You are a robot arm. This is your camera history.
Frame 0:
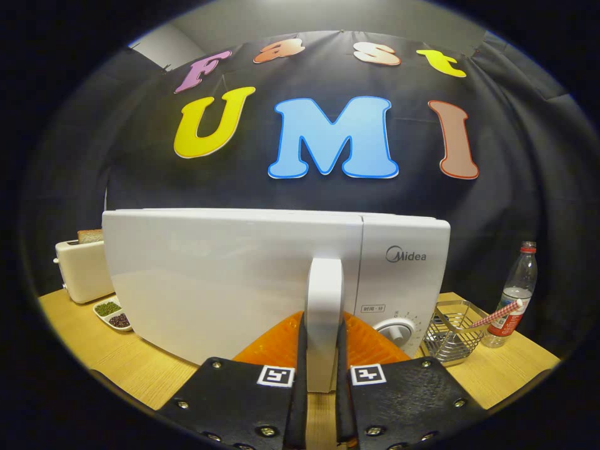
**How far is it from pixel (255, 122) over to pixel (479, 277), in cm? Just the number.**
84.4

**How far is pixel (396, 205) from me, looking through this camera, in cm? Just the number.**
44.5

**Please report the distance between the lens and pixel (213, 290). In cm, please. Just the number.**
14.1

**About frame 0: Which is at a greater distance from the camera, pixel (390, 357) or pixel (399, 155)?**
pixel (399, 155)

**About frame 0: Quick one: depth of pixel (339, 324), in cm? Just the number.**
10.6

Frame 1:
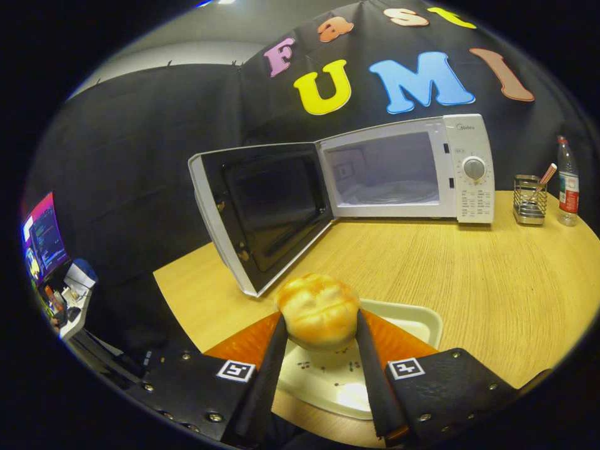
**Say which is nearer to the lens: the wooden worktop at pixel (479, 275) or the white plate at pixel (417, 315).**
white plate

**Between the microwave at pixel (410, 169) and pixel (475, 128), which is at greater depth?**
microwave at pixel (410, 169)

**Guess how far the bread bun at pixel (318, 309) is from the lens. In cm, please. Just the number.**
12.3

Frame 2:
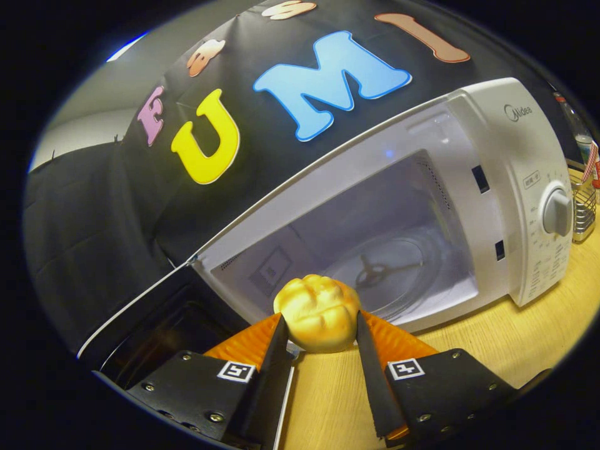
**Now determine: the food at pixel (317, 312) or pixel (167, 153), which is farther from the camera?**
pixel (167, 153)

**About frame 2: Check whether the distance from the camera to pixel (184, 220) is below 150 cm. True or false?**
true

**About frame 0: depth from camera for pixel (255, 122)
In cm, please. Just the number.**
50.8

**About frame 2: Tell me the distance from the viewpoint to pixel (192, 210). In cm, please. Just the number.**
65.6

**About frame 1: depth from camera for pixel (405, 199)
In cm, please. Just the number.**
44.8

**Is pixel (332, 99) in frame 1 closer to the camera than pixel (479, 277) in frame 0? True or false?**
false

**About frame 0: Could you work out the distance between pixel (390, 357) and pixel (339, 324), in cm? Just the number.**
4.1

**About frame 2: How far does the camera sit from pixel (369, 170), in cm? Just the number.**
13.0

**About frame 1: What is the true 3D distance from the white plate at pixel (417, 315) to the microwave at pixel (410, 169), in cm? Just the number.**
39.0

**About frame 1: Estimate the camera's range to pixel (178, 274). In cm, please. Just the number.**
52.4

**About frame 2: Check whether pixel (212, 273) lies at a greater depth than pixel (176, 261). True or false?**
false

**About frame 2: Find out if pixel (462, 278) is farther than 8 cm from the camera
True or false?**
true

